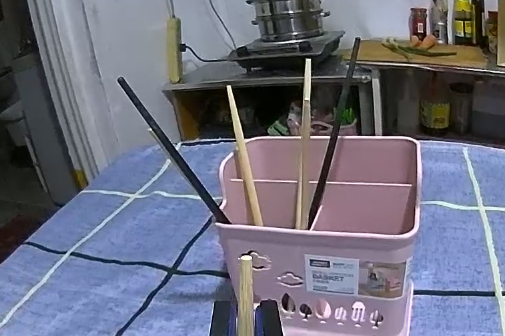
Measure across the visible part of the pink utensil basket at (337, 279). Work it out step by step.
Actual size ≈ 13.7 cm
Edge pixels: (219, 237), (414, 245)
Size in pixels = √((414 − 219)² + (245 − 237)²) = 195 px
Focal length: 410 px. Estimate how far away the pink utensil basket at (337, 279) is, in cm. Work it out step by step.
Depth = focal length × actual size ÷ size in pixels = 410 × 13.7 ÷ 195 = 28.8 cm
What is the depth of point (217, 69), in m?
1.498
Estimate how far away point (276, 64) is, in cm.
127.6
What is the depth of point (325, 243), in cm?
26.7
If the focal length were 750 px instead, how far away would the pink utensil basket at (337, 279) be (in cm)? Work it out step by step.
Depth = focal length × actual size ÷ size in pixels = 750 × 13.7 ÷ 195 = 52.7 cm
